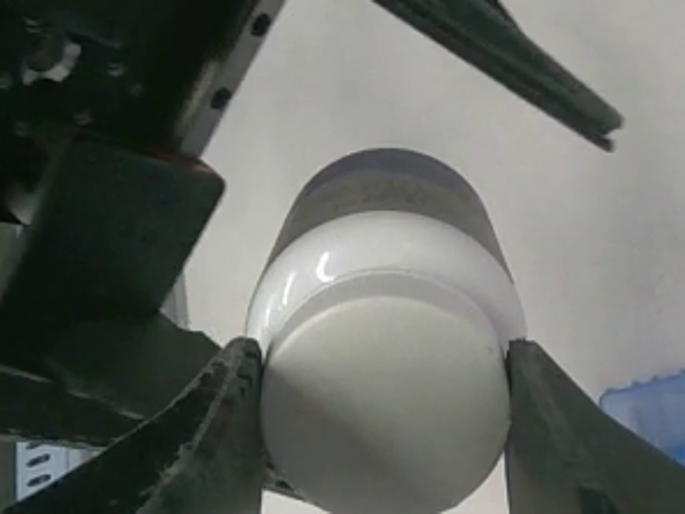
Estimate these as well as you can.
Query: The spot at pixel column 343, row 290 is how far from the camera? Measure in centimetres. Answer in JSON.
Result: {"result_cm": 14}
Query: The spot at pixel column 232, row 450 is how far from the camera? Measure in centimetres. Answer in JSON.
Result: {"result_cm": 10}
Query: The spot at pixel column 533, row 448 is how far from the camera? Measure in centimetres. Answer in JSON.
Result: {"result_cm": 11}
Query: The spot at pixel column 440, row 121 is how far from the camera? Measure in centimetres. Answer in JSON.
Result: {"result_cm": 43}
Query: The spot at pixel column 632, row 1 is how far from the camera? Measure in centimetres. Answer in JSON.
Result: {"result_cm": 40}
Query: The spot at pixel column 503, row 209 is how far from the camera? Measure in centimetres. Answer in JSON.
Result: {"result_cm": 40}
